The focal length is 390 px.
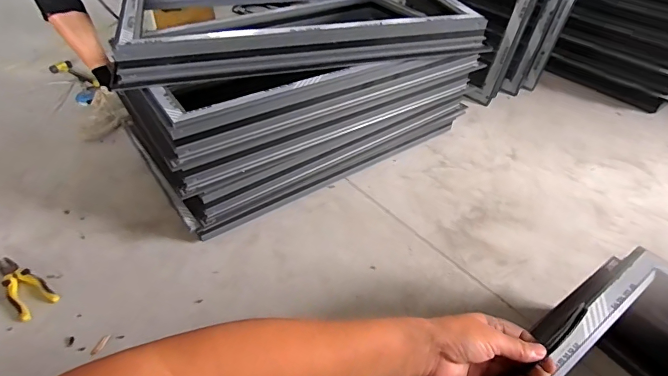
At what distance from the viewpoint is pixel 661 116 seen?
4.588ft

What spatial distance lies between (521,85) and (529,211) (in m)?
0.722

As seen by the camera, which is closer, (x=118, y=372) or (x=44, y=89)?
(x=118, y=372)

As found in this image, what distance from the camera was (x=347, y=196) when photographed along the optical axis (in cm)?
107.4

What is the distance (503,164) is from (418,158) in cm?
26.9

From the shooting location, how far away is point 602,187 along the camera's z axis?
1.136 meters

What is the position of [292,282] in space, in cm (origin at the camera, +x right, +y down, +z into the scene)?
(-9.0, 21.1, 86.1)

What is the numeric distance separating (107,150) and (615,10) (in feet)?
5.902

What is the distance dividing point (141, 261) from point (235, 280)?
0.701ft

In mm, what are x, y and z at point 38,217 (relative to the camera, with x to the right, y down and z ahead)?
(-709, 72, 968)

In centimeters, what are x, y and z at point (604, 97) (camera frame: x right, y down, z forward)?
(104.1, -34.4, 149.7)

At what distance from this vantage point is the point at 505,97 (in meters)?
1.518

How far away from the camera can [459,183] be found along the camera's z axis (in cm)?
112.7

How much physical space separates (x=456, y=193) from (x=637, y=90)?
3.033 ft

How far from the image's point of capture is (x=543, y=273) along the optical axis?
2.963ft

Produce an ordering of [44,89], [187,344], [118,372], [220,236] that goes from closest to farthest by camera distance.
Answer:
[118,372] → [187,344] → [220,236] → [44,89]

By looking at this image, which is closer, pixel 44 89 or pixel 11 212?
pixel 11 212

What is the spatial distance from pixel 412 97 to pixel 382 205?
0.317 meters

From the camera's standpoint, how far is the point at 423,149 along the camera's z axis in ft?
4.066

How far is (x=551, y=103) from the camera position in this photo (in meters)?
1.471

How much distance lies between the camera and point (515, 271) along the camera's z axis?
0.894 metres

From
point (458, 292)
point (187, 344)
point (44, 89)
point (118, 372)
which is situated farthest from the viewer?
point (44, 89)

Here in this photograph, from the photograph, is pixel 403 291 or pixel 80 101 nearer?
pixel 403 291
